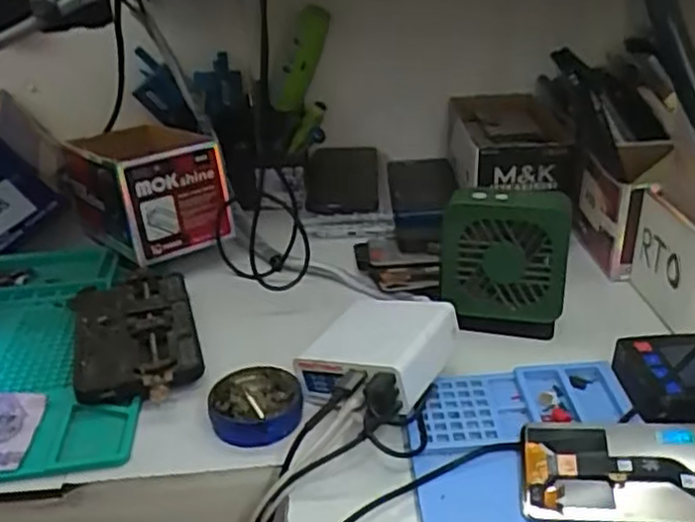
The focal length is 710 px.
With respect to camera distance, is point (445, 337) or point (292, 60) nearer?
point (445, 337)

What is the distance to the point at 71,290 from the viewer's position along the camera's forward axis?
629 millimetres

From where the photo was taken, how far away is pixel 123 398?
0.49m

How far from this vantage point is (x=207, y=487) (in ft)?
1.47

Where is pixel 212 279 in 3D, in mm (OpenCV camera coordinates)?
(-119, 16, 636)

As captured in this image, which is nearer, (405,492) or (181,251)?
(405,492)

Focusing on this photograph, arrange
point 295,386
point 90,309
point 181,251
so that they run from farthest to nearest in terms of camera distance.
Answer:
point 181,251 → point 90,309 → point 295,386

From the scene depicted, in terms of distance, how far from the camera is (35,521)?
45.3cm

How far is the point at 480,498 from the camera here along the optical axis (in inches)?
15.73

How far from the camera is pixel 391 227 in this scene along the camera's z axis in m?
0.69

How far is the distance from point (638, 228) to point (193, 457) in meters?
0.40

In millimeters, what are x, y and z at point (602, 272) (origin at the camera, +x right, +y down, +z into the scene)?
(232, 10, 635)

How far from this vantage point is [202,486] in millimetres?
447

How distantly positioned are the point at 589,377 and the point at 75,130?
58.7cm

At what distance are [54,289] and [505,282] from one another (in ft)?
1.27

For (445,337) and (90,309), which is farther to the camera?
(90,309)

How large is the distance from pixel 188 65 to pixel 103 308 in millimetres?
290

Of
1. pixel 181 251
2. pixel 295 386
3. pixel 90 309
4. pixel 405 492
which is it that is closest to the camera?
pixel 405 492

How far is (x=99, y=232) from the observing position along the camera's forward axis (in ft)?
2.29

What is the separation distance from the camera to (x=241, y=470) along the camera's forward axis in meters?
0.44

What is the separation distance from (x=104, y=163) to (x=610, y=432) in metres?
0.46

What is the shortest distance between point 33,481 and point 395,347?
0.770 feet

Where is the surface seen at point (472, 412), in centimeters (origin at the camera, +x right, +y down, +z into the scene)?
(8.1, 9.8, 45.8)
